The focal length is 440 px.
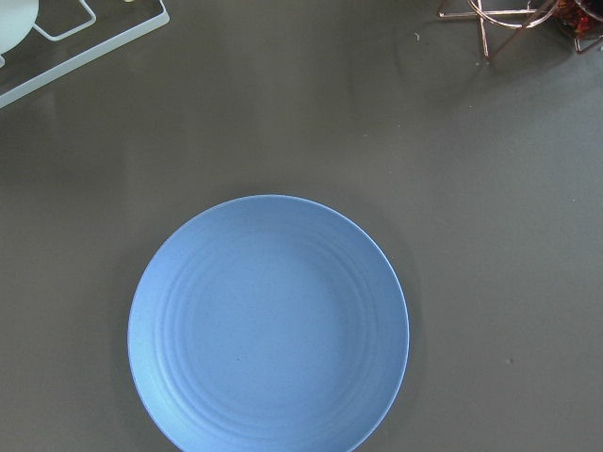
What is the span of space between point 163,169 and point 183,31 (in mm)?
126

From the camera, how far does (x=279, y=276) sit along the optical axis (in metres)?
0.378

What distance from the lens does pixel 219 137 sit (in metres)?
0.387

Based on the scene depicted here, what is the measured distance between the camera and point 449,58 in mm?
401

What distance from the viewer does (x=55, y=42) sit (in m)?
0.384

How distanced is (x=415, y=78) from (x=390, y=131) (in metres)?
0.054

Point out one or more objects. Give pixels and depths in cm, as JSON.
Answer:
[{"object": "plate", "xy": [269, 324], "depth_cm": 37.5}]

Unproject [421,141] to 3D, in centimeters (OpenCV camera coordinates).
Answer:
(10.8, -7.8, 39.4)

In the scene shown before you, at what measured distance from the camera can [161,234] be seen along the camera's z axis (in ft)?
1.245

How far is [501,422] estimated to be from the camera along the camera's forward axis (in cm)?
37.8

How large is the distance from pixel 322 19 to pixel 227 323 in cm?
28.5

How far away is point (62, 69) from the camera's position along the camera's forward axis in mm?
382

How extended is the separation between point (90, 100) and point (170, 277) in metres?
0.173

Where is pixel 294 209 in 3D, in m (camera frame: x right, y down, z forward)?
(-0.006, -0.016, 0.368)

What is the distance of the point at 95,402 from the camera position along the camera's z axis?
366 millimetres

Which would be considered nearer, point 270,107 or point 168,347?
point 168,347
